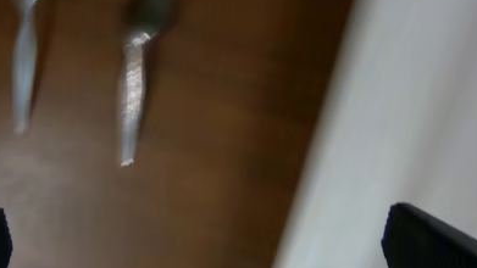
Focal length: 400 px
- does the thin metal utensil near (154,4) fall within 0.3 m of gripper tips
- Yes.
